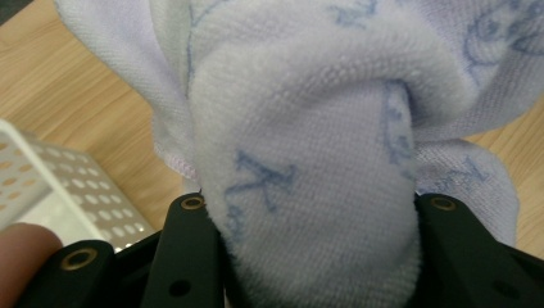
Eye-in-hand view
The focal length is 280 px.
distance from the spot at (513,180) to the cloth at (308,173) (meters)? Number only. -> 0.260
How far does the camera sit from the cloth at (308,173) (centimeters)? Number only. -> 6.6
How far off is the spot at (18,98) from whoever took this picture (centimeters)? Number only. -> 25.8
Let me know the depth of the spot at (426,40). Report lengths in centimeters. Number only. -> 6.7
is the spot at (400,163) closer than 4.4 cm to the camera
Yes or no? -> no
